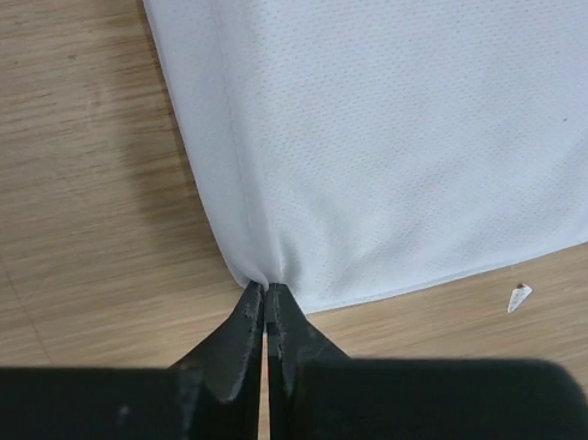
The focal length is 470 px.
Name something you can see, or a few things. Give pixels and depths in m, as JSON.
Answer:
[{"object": "tiny white scrap", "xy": [517, 297], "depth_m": 0.191}]

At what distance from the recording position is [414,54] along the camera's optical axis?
11.5cm

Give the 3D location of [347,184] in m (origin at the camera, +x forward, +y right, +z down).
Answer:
(0.132, 0.015, -0.010)

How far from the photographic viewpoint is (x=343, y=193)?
134mm

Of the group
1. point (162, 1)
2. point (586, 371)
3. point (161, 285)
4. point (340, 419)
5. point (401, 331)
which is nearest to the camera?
point (340, 419)

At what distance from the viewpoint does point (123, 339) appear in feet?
0.504

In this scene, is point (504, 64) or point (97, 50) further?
point (504, 64)

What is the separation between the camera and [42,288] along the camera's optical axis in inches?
5.24

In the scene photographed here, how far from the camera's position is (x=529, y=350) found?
0.220 metres

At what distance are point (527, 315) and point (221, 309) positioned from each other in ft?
0.433

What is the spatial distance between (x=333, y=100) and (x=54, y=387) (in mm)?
98

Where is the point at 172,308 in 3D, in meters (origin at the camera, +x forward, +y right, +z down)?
(0.150, -0.039, 0.029)

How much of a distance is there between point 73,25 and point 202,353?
71 millimetres

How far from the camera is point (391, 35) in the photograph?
0.364 feet

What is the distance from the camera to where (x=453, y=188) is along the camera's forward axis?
142 mm

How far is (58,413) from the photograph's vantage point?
0.101ft

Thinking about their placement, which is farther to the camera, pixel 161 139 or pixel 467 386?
pixel 161 139

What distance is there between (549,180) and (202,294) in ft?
0.376
